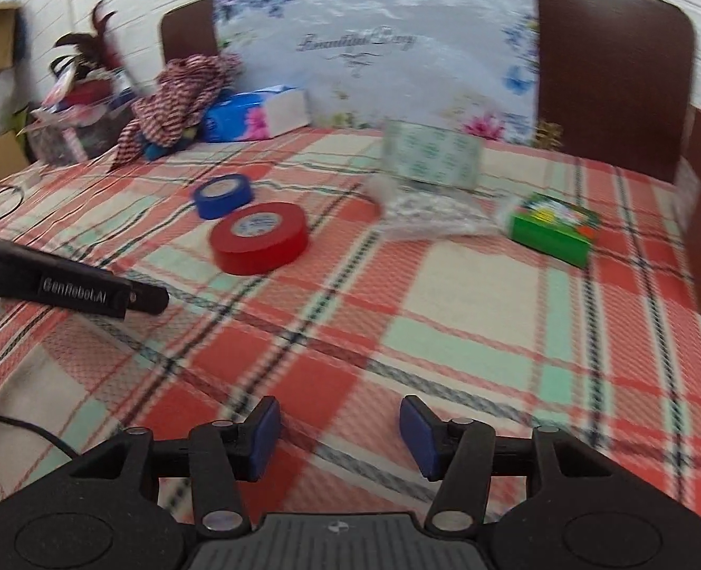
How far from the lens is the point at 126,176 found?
0.47 m

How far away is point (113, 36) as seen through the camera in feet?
2.07

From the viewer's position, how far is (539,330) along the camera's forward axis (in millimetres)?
196

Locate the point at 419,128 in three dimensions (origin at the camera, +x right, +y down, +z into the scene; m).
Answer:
(0.054, -0.124, 0.290)

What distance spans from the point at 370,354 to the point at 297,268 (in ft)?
0.29

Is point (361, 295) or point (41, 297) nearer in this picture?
point (41, 297)

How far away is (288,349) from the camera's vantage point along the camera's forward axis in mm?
196

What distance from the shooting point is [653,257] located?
0.24 metres

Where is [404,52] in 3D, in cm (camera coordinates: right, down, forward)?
(7.1, -30.6, 44.6)

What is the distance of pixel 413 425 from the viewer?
4.54 inches

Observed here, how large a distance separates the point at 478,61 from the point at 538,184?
19.7 cm

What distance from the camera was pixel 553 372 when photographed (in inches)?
6.75

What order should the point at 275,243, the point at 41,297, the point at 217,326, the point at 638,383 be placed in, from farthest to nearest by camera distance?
the point at 275,243 > the point at 217,326 > the point at 638,383 > the point at 41,297

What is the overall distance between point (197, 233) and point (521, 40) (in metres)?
0.42

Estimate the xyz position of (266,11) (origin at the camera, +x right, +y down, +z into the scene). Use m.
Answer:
(-0.123, -0.417, 0.480)

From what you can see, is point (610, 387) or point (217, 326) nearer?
point (610, 387)

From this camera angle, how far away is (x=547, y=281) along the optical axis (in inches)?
9.00

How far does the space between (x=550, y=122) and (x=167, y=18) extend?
0.68m

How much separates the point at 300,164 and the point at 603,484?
39.6 centimetres

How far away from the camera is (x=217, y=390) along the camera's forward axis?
17.6 centimetres

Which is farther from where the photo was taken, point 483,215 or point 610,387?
point 483,215

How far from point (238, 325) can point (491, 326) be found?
0.14 metres

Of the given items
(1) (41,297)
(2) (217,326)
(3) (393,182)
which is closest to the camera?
(1) (41,297)
